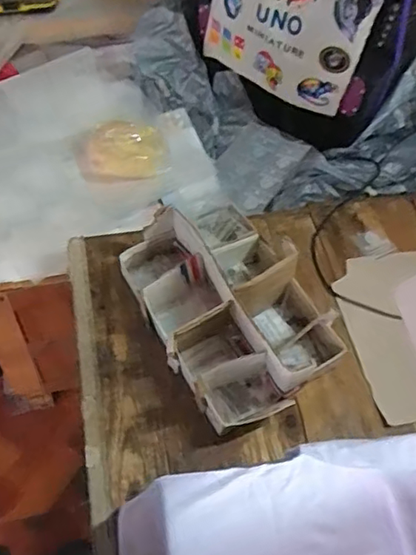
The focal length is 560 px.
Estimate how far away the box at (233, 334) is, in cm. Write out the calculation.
Opposite edges: (165, 207), (276, 414)
Real size ≈ 33.3 cm
Size in pixels = sqrt((276 - 165)^2 + (414 - 207)^2) = 235 px
Depth = focal length * real size / size in pixels = 560 * 33.3 / 235 = 79.4 cm
